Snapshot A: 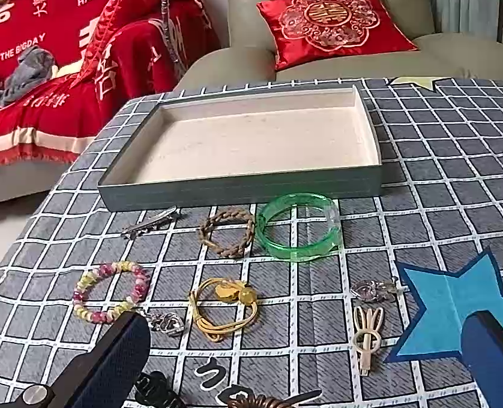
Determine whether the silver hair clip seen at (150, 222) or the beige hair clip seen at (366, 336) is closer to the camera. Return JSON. {"value": "beige hair clip"}
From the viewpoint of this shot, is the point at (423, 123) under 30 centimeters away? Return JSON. {"value": false}
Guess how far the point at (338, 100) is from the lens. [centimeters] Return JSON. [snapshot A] {"value_cm": 49.0}
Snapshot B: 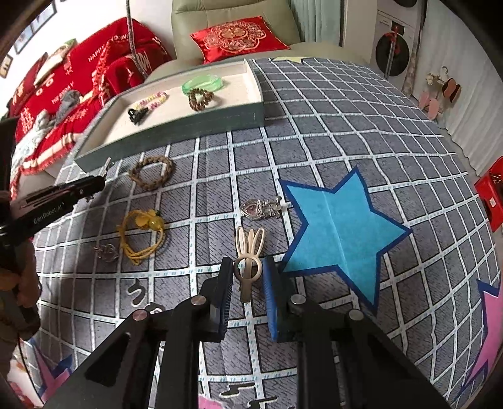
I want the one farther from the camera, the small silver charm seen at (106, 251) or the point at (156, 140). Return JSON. {"value": "point at (156, 140)"}
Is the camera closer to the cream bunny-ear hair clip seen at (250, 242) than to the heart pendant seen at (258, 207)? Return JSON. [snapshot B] {"value": true}
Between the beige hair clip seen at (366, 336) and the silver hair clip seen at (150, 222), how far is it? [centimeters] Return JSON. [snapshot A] {"value_cm": 22.9}
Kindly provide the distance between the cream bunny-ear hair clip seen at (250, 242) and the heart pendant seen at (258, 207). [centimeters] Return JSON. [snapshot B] {"value_cm": 3.4}
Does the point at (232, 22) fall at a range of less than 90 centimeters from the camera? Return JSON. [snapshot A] {"value": false}
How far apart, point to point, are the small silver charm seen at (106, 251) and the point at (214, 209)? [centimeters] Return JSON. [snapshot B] {"value_cm": 12.1}
